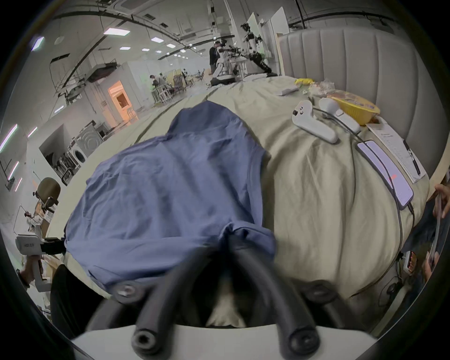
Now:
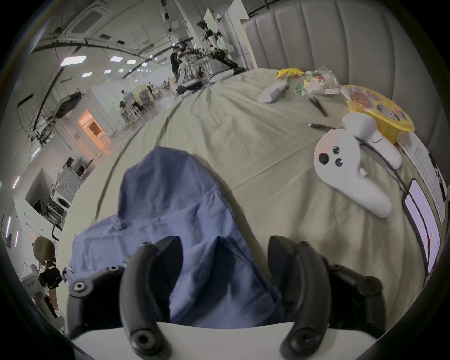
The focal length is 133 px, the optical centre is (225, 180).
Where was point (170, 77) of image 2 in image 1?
[205, 68]
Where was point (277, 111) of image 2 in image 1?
[282, 99]
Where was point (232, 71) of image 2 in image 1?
[265, 74]
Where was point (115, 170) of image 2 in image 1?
[157, 120]
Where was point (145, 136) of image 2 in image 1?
[187, 103]
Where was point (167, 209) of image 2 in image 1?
[206, 127]
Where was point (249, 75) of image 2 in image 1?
[275, 79]
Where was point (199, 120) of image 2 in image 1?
[232, 98]
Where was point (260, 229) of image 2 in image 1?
[257, 133]
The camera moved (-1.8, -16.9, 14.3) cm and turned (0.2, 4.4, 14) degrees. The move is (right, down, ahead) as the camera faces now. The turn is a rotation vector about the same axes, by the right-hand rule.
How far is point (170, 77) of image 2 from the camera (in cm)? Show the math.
In image 1: (205, 68)
Lens distortion: too large to triangulate
Depth ≈ 461.9 cm
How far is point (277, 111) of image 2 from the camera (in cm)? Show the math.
In image 1: (282, 99)
Lens distortion: too large to triangulate
Depth ≈ 26.6 cm
